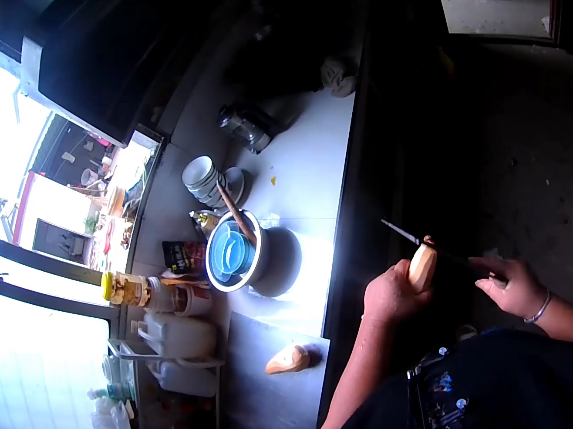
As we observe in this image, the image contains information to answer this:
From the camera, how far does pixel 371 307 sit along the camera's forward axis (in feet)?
1.258

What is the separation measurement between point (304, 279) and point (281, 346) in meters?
0.239

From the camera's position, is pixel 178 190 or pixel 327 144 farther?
pixel 178 190

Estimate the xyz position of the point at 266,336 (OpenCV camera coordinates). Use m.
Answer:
(-0.074, 0.370, 0.763)

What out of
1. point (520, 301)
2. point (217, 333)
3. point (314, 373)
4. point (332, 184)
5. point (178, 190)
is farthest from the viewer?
point (178, 190)

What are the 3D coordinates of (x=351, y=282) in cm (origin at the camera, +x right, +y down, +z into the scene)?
(19.5, 20.7, 78.3)

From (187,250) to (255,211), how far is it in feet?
1.029

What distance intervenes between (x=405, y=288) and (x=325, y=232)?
41.7cm

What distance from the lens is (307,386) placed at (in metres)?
0.621

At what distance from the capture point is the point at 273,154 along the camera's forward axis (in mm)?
992

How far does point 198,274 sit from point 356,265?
577 millimetres

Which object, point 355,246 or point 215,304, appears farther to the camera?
point 215,304

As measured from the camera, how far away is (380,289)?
387mm

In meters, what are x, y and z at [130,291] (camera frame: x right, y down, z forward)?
(-0.501, 0.222, 0.711)

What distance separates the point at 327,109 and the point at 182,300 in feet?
2.795

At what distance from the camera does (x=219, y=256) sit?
2.684 ft

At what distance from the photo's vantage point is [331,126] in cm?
87.6

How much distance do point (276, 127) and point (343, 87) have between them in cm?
29.6

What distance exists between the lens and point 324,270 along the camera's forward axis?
0.754m

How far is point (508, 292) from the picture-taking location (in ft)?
0.841

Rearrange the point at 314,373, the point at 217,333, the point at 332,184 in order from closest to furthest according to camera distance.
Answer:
the point at 314,373
the point at 332,184
the point at 217,333

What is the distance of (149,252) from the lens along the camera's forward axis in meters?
0.867

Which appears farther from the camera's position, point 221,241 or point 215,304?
point 215,304
